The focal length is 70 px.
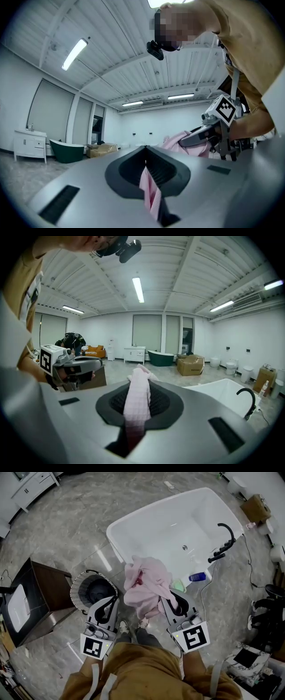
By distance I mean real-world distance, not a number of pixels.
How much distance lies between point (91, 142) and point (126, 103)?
2.731 metres

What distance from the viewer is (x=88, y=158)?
2098 millimetres

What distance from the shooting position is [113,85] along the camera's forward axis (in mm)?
2623

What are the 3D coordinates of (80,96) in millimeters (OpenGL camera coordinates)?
(-2764, 769, -2505)

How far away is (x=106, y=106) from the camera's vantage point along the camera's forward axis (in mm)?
3932

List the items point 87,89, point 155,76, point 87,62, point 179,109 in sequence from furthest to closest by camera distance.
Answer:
point 179,109
point 87,89
point 155,76
point 87,62

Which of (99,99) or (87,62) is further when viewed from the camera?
(99,99)

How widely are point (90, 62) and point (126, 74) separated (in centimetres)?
117.9

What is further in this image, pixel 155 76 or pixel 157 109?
pixel 157 109

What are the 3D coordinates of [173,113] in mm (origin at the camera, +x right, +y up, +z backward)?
(1803, 50, -3965)

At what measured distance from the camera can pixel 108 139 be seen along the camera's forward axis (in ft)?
12.291

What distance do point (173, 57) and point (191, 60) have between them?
1.871ft

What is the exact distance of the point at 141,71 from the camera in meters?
2.008

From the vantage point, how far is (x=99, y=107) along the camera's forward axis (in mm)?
3636

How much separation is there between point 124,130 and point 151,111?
229.9 centimetres

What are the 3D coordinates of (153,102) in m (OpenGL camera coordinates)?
(0.620, 0.608, -3.764)

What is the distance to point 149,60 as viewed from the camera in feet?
5.330

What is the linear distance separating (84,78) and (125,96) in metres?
1.952

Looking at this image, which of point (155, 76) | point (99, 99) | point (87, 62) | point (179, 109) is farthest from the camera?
point (179, 109)

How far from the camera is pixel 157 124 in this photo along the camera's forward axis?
4.116 metres

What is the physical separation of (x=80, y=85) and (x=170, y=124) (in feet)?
15.837

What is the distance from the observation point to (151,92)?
302.1 centimetres

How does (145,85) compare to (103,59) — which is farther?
(145,85)
